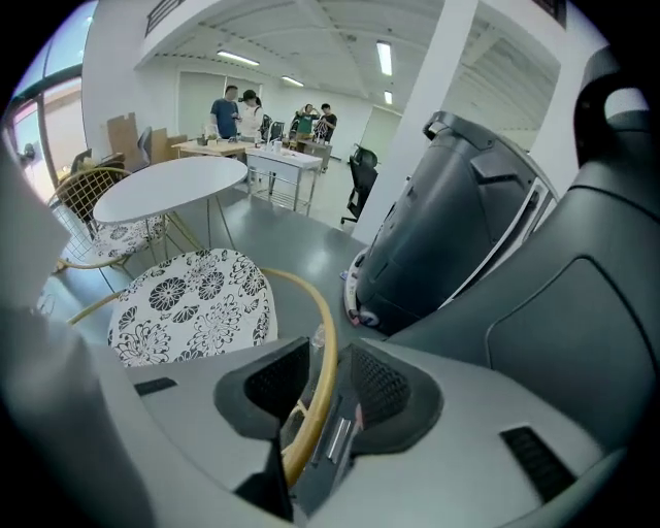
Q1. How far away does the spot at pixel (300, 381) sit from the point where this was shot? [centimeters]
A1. 9 centimeters

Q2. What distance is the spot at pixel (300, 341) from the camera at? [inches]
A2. 4 inches

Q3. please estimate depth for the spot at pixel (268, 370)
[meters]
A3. 0.06 meters

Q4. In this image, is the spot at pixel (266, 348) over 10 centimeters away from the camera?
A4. nope

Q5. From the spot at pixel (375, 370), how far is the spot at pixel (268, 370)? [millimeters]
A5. 56 millimeters

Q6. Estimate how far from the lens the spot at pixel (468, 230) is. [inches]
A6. 9 inches

